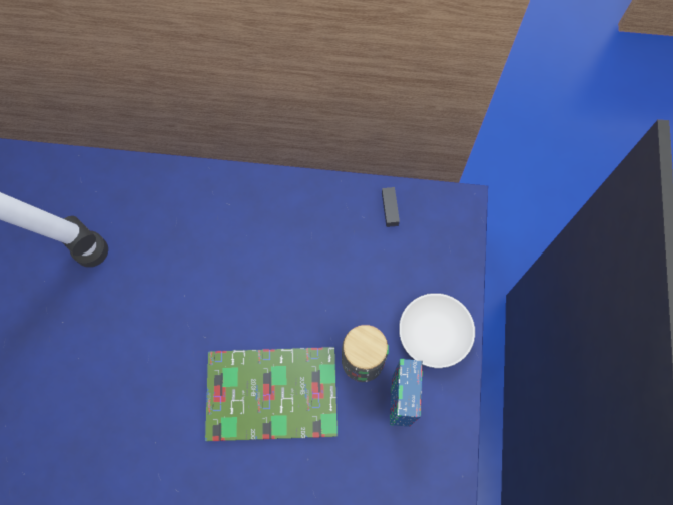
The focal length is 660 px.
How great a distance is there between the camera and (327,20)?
1332 mm

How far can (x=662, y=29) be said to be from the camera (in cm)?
245.9

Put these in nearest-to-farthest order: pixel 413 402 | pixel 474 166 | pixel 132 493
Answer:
1. pixel 413 402
2. pixel 132 493
3. pixel 474 166

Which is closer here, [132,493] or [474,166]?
[132,493]

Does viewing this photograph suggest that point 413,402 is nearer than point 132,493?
Yes

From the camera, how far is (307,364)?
1259mm

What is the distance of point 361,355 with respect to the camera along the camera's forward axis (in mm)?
1131

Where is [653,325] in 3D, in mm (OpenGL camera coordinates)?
(512, -117, -1053)

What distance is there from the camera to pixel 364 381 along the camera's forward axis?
1.25 meters

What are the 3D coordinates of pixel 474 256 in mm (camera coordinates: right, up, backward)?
(283, -7, -1345)

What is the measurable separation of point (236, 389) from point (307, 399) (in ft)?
0.45

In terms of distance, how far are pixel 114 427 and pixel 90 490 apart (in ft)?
0.38

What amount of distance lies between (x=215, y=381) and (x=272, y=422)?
0.441ft

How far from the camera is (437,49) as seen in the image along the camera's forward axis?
1.38 metres

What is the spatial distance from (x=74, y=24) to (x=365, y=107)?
68.1cm

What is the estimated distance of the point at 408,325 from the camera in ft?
4.20

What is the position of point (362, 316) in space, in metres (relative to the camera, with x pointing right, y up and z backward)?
(0.051, -0.127, -1.305)

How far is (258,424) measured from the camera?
122.2 centimetres

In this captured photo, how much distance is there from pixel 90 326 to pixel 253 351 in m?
0.33

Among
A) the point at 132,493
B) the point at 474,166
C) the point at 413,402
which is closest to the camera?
the point at 413,402

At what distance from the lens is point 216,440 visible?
4.023ft

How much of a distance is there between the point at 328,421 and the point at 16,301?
0.67 metres
